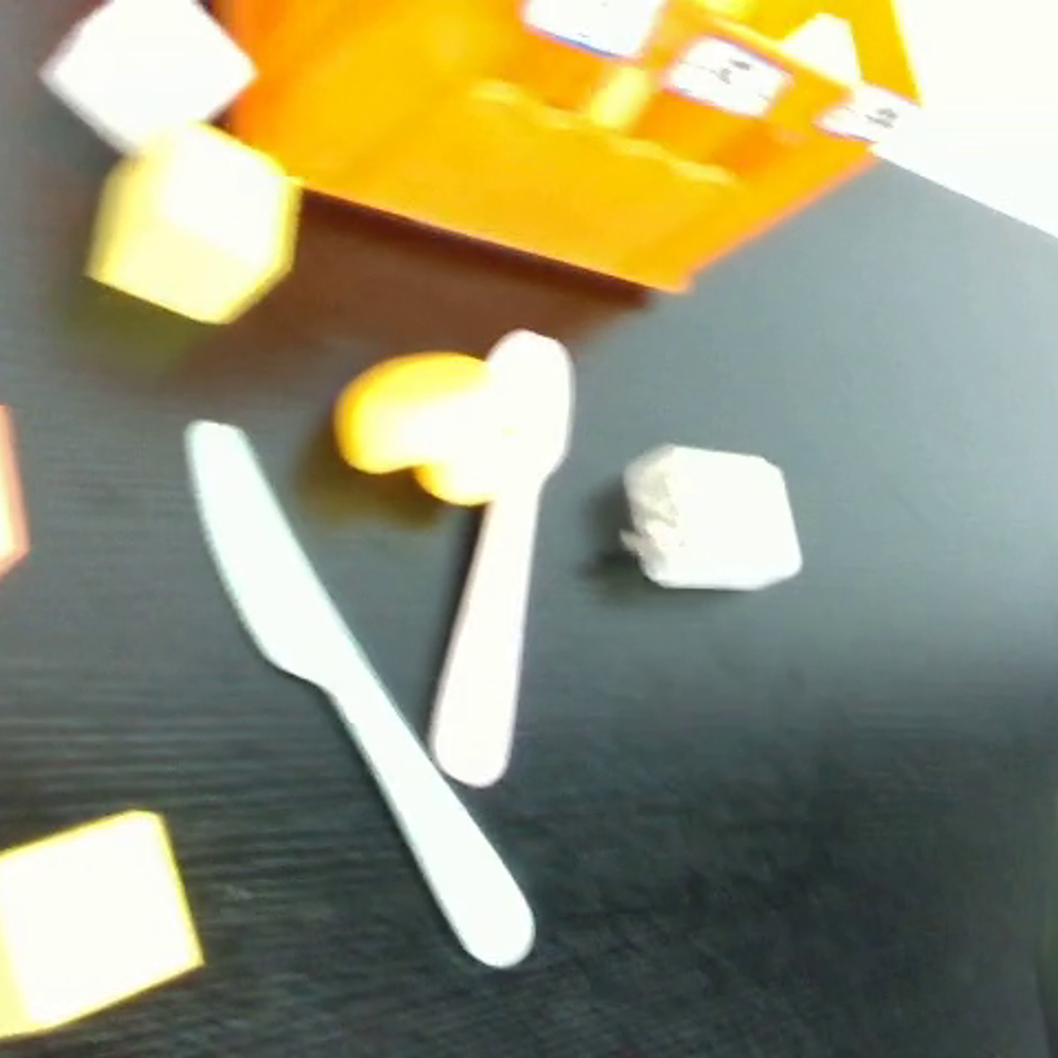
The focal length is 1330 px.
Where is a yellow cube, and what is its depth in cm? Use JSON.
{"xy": [67, 924], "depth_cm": 28.6}
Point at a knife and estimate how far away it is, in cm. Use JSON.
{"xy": [294, 622], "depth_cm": 39.1}
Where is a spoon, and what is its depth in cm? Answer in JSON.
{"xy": [534, 375], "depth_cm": 50.9}
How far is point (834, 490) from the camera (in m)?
0.619
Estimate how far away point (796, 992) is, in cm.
47.9
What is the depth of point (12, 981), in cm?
28.0
